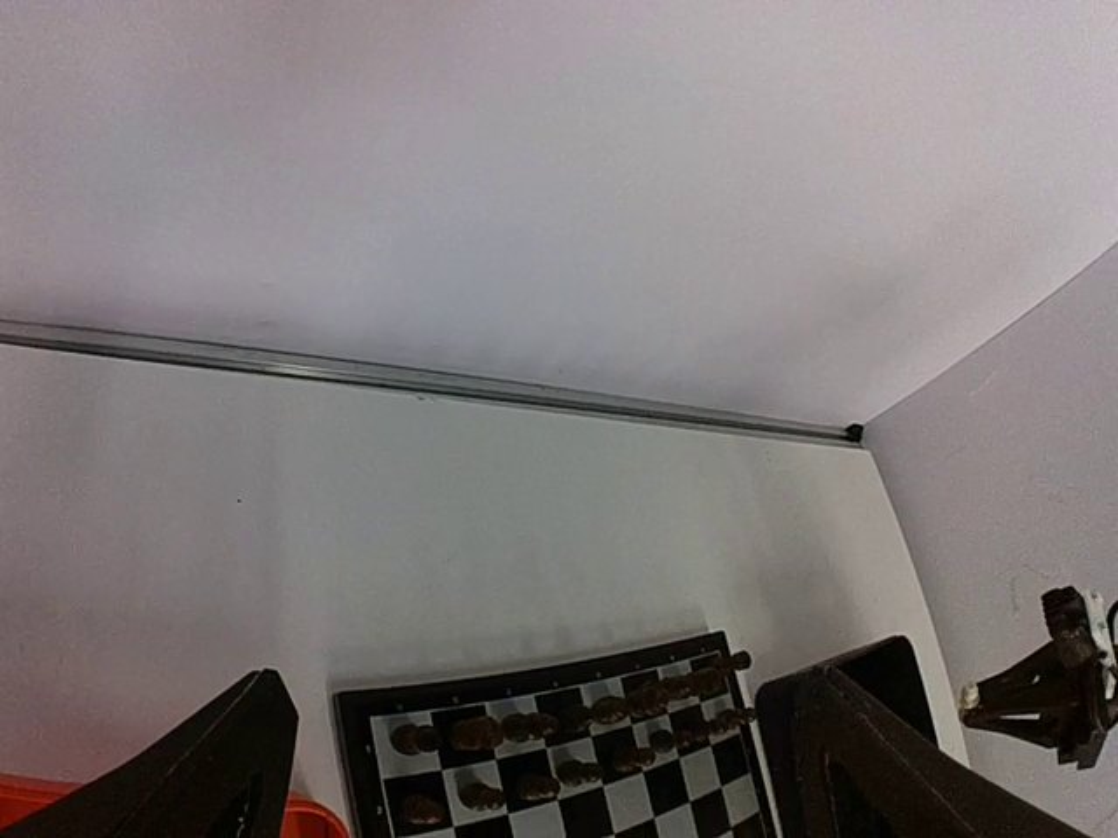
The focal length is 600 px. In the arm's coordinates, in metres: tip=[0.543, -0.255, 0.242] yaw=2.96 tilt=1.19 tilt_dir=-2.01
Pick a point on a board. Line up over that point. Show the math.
Board: at (701, 793)
Where the gripper would land: (297, 759)
Gap right in the image ≈ 0.252 m
Gap up in the image ≈ -0.009 m
Image right, in the arm's axes = (cos(yaw), sin(yaw)) = (cos(2.96), sin(2.96)) = (-0.984, 0.181)
Image up, in the arm's axes = (-sin(yaw), cos(yaw)) = (-0.181, -0.984)
Move = gap right · image right + gap up · image up = 0.252 · (-0.984, 0.181) + (-0.009) · (-0.181, -0.984) = (-0.246, 0.054) m
Target = tip + move = (0.543, -0.255) + (-0.246, 0.054) = (0.297, -0.201) m
Length of the move = √((-0.246)² + 0.054²) = 0.252 m
Lined up already (within 0.02 m)? 0.252 ≥ 0.02, so no
